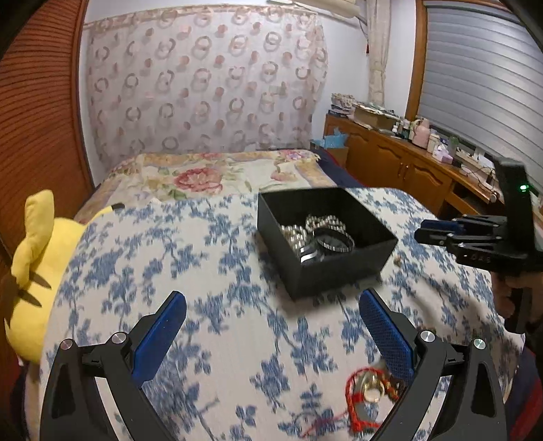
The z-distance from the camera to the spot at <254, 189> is 3.3ft.
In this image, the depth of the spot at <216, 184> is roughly 3.3ft.
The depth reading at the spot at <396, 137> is 4.8ft.
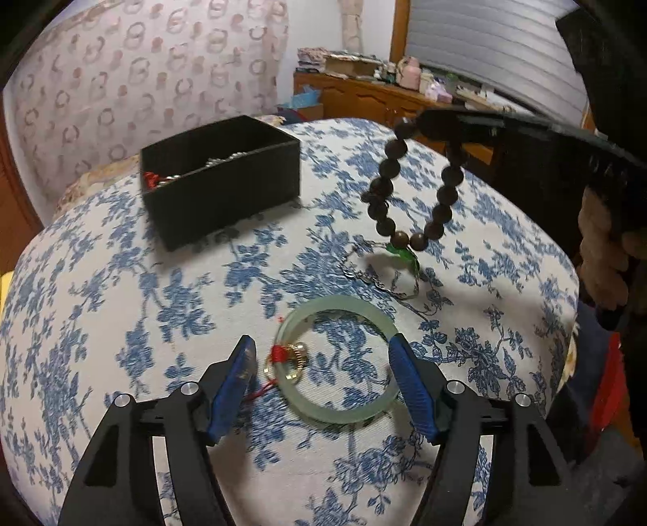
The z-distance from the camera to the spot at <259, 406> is 0.4ft.
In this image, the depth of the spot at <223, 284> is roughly 0.5ft.
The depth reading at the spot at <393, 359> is 0.3ft.
